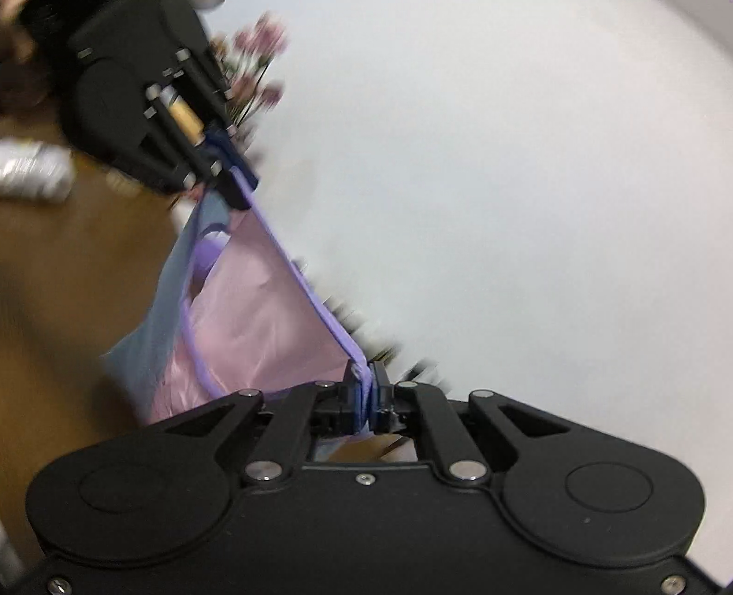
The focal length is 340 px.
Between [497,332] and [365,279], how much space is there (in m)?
0.350

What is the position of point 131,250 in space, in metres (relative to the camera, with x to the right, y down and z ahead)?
(-0.444, -0.084, 0.538)

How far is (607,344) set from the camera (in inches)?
25.11

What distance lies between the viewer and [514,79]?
729 millimetres

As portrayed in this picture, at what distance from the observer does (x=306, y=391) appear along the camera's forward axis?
0.309ft

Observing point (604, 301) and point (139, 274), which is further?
point (604, 301)

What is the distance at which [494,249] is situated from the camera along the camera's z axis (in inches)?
29.74

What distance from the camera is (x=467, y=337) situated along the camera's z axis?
768mm

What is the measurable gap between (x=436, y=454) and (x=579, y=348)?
2.520ft

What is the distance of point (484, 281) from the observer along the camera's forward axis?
76.2 centimetres

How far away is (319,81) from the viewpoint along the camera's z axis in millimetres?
950

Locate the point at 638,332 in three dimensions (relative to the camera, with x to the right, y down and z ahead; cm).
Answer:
(62.4, 8.8, 60.5)

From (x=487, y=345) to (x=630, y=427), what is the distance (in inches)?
16.94

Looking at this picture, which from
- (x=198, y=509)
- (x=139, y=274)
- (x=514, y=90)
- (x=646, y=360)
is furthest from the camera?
(x=514, y=90)

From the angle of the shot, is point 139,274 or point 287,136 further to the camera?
point 287,136

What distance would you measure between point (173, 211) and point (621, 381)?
1.176m

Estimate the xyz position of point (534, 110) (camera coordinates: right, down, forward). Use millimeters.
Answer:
(433, -476, 713)

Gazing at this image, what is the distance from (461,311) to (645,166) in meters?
0.617

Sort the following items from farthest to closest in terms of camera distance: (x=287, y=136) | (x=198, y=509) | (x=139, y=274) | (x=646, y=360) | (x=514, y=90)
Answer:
(x=287, y=136), (x=514, y=90), (x=646, y=360), (x=139, y=274), (x=198, y=509)

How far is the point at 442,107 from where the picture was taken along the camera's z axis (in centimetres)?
81.2

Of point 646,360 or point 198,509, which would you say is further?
point 646,360

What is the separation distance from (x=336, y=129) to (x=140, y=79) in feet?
3.047

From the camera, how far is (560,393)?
2.214 ft
